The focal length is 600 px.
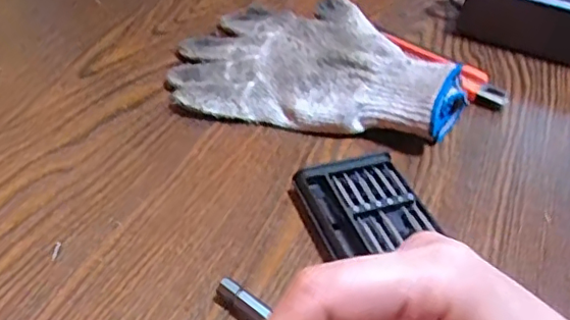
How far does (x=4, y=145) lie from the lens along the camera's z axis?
0.377 m

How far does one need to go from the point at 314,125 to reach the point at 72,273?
0.182m

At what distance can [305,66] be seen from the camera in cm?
42.6

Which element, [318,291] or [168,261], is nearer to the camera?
[318,291]

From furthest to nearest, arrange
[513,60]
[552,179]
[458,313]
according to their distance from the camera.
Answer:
1. [513,60]
2. [552,179]
3. [458,313]

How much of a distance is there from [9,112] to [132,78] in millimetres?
88

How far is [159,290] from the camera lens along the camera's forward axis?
30.5 cm

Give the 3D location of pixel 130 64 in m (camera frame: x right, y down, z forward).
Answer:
(-0.120, -0.074, 0.462)

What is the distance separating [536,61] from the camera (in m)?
0.496

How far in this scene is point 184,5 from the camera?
1.772 feet

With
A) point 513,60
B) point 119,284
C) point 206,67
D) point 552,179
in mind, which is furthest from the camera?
point 513,60

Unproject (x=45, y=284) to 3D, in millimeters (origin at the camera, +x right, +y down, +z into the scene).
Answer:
(-121, 63, 302)

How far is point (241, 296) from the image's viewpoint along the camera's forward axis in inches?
11.57

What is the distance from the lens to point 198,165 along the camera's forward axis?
37.9cm

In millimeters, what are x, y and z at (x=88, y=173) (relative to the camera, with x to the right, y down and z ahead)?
(-120, 8, 365)

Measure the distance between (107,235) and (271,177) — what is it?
10.5 centimetres

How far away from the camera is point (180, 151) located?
0.386 meters

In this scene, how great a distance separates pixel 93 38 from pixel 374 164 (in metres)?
0.263

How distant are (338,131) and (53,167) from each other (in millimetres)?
184

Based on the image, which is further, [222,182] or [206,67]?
[206,67]

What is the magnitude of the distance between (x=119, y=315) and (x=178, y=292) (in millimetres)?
30

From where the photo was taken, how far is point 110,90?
433 mm
